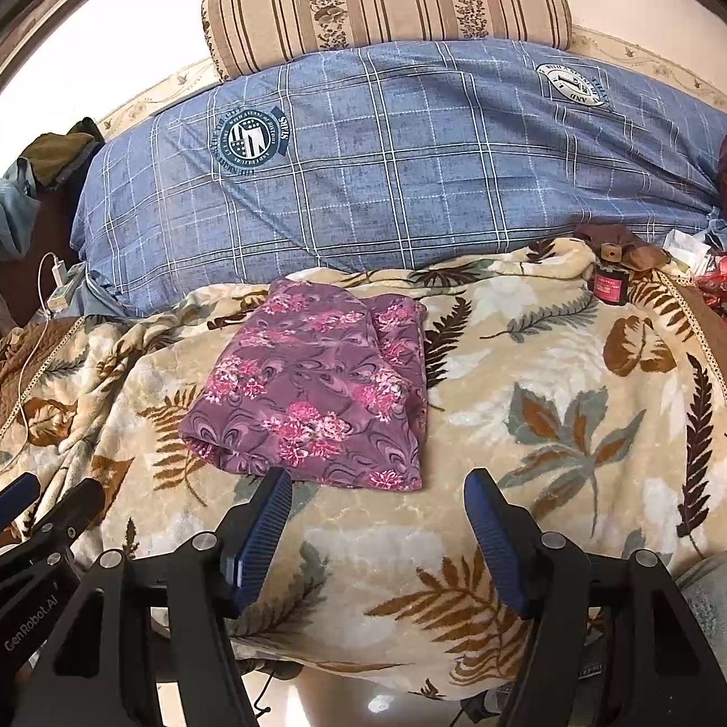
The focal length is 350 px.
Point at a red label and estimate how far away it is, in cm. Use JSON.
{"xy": [608, 288], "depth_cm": 41.7}
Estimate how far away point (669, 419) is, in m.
0.239
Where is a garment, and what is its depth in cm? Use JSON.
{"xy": [316, 390], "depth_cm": 29.4}
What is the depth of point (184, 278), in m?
0.563
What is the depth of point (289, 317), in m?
0.404
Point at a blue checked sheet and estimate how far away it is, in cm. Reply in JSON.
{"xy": [394, 155], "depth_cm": 45.5}
